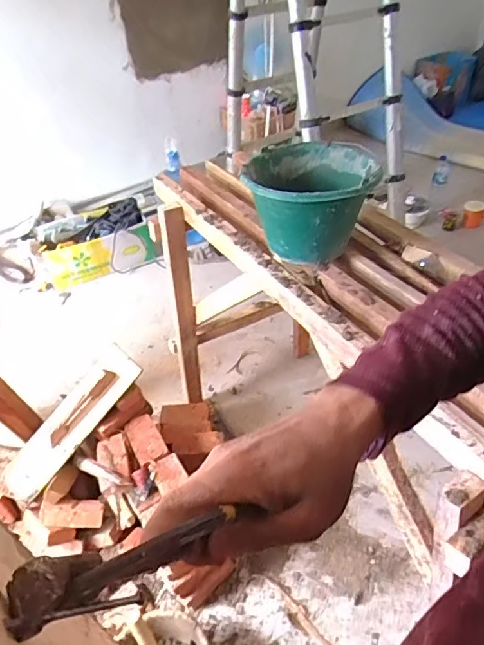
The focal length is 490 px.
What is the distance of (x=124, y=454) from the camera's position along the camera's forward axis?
1340mm

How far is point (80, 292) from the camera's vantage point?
237.7 cm

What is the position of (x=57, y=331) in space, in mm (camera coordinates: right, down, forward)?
(-860, 41, 2268)

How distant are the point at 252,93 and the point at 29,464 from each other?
2090 millimetres

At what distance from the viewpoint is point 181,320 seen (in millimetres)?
1518

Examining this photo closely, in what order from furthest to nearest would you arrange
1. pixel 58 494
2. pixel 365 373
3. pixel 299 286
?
pixel 58 494 → pixel 299 286 → pixel 365 373

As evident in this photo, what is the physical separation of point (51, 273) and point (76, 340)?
1.485 feet

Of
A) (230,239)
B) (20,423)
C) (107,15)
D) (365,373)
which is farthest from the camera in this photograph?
(107,15)

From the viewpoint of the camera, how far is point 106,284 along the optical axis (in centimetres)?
238.8

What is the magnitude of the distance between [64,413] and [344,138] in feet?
4.812

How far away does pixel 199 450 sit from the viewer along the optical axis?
1478 mm

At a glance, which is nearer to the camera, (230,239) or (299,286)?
(299,286)

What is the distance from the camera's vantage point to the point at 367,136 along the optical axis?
2.038 m

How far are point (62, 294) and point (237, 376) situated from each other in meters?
1.017

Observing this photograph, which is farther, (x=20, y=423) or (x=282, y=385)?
(x=282, y=385)

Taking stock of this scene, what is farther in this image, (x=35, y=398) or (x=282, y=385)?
(x=35, y=398)

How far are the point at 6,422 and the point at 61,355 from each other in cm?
70.6

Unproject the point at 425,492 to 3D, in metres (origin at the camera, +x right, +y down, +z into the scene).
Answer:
(0.556, 0.514, 1.473)

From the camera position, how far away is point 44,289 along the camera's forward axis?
2.383 meters

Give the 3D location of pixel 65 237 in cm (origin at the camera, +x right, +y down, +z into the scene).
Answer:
(-85.9, -41.3, 237.3)

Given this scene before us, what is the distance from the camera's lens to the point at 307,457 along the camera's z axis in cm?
28.0

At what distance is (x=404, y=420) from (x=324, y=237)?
66.2 centimetres

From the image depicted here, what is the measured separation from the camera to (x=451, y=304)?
1.210ft
